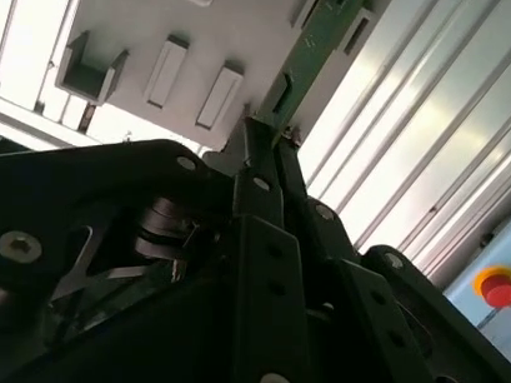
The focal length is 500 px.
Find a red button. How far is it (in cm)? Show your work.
Pixel: (500, 292)
Edge pixels: (500, 274), (500, 307)
Size in the image = 307 - 274 = 33 px
Physical size ≈ 2.9 cm
Depth = focal length × physical size / size in the image = 500 × 2.9 / 33 = 43.9 cm
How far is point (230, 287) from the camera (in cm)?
8.3
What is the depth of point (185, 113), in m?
0.410
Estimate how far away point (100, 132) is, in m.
0.433
